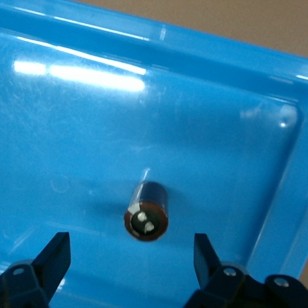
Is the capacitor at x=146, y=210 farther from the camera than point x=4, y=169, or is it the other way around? point x=4, y=169
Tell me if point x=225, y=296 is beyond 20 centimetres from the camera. No
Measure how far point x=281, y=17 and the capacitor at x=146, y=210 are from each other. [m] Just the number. 0.162
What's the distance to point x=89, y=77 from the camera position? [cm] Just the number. 18.7
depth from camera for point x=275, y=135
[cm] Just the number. 19.0
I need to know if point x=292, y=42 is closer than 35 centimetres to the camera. Yes
